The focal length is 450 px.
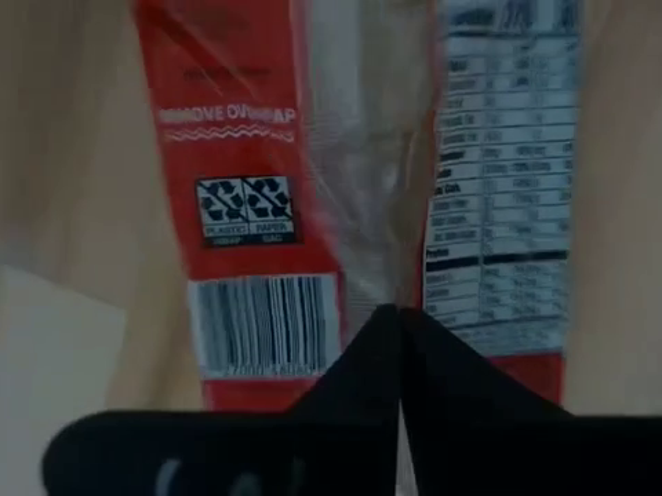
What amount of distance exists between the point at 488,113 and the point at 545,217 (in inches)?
1.13

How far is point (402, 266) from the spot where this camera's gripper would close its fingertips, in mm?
15

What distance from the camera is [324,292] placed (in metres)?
0.11

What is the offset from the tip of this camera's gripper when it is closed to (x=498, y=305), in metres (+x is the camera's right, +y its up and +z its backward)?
(0.024, 0.006, -0.001)

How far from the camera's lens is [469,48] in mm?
100

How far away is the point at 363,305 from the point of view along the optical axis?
0.11 m

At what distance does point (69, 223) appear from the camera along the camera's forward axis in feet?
0.42

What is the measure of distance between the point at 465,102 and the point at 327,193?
3.9 centimetres

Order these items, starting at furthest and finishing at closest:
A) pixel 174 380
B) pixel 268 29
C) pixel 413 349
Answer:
pixel 174 380 > pixel 268 29 > pixel 413 349

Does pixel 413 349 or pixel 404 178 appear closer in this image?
pixel 413 349

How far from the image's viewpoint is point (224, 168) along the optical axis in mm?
107

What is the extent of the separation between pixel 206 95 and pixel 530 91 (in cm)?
7.5

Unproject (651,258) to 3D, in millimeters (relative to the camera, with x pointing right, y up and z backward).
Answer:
(84, -3, -111)

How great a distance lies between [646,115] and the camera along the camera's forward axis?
0.341ft

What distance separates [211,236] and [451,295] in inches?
2.37

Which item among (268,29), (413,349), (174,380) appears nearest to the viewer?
(413,349)

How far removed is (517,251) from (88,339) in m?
0.12

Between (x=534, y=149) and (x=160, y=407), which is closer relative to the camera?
(x=534, y=149)

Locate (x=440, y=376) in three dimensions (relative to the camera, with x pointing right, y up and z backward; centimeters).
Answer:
(1.7, -2.0, -6.9)

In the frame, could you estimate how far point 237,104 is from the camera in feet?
0.34

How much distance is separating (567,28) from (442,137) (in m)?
0.04

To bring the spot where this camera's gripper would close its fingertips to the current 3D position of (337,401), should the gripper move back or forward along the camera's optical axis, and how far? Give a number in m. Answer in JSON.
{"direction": "back", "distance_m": 0.047}

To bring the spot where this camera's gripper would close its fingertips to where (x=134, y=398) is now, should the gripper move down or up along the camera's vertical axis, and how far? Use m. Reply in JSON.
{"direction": "down", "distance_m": 0.026}

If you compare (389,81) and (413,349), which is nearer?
(413,349)

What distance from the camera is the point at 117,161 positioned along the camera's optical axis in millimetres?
123

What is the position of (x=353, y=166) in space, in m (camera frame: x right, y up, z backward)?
(0.006, 0.020, -0.107)

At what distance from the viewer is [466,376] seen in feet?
0.22
